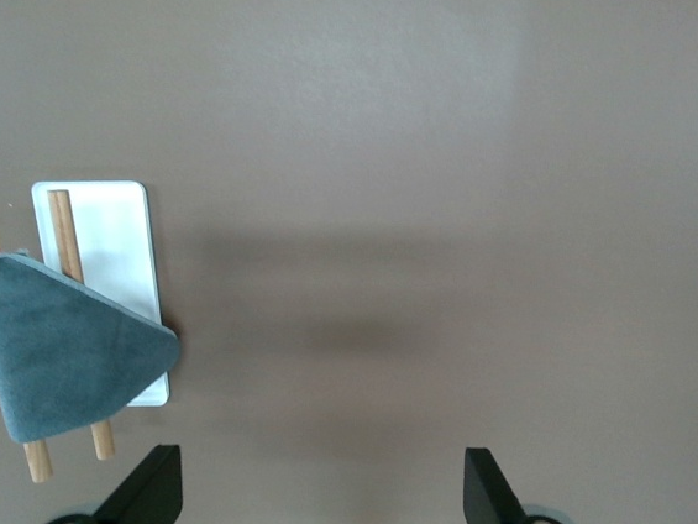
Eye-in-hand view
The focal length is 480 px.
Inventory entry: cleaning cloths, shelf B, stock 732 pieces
Find the depth of point (659, 419). Round it. -> 53 centimetres
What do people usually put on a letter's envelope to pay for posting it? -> A postage stamp
Depth reading at point (230, 214)? Round it. -> 48 centimetres
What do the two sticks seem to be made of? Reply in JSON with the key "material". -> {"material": "wood"}
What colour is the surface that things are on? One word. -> Beige
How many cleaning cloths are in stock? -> 732 pieces
Does the camera see the towel @ (62, 354) from a shorter distance than point (421, 166)? -> Yes
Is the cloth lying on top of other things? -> Yes, it is.
How far from point (75, 363) is point (659, 419)? Round it. -> 60 centimetres
